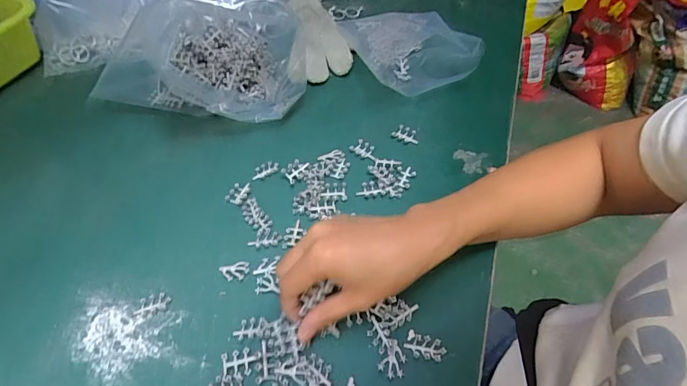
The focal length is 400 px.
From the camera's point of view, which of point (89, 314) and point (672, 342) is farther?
point (89, 314)

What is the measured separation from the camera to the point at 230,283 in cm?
33.6

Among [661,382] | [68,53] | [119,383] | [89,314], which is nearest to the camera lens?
[661,382]

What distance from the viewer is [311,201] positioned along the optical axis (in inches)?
14.97

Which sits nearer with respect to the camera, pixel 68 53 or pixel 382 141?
pixel 382 141

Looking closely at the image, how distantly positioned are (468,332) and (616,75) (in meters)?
1.61

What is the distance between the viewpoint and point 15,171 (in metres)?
0.42

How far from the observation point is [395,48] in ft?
1.74

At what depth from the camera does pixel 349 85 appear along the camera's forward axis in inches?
19.77

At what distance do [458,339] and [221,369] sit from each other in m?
0.18

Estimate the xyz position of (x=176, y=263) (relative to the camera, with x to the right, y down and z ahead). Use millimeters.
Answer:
(-146, 62, 353)

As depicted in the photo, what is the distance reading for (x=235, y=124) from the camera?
17.49 inches

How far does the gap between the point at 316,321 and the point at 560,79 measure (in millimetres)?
1677

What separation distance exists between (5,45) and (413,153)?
20.46 inches

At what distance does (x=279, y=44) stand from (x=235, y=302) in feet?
1.07

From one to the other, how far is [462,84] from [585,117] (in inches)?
53.98

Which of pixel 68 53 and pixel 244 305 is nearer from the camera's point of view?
pixel 244 305

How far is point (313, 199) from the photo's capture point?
381mm

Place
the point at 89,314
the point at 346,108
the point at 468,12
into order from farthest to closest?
the point at 468,12, the point at 346,108, the point at 89,314

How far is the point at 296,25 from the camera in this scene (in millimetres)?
492

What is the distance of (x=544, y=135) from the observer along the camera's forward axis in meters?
1.59

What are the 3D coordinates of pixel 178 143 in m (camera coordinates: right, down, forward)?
(-0.183, -0.055, 0.445)

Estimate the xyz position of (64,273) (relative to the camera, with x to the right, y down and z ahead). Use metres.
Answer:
(-0.242, 0.070, 0.350)
